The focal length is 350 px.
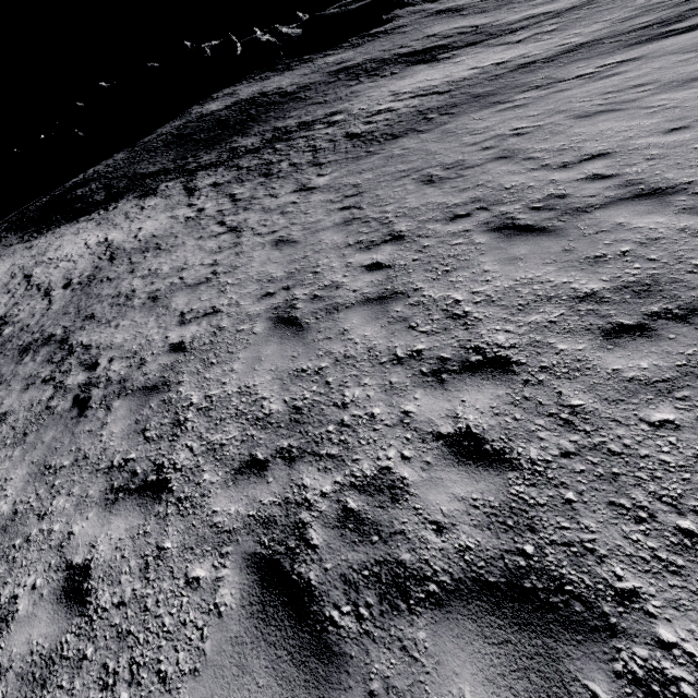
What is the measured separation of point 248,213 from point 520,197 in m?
10.3

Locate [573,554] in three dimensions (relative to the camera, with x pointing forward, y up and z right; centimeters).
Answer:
(231, -136, 149)

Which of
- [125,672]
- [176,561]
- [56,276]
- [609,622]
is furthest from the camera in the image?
[56,276]

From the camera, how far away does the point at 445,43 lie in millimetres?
30578

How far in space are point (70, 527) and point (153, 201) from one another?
22.9 metres

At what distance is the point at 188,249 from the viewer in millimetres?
12492

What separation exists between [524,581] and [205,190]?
22.3 meters

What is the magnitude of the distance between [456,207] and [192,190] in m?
18.9

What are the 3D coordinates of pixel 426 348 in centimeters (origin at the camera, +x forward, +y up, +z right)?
(430, 1, 96)

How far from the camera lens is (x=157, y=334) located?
25.0 feet

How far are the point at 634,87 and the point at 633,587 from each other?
12186 millimetres

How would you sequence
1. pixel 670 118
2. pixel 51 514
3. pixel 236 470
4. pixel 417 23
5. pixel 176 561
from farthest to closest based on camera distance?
pixel 417 23 → pixel 670 118 → pixel 51 514 → pixel 236 470 → pixel 176 561

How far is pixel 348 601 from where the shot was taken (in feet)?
8.42

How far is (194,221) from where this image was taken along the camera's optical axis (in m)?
15.5

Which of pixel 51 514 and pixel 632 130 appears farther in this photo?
pixel 632 130

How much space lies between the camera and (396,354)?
441 cm

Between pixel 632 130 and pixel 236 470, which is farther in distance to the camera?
pixel 632 130

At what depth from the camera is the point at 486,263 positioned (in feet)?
17.2

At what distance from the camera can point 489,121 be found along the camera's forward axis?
449 inches

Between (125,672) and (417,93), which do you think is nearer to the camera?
(125,672)

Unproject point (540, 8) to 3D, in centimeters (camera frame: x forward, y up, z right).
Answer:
(3056, 2985, 1676)

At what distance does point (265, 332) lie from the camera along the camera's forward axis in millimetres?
6020

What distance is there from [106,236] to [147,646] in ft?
71.4
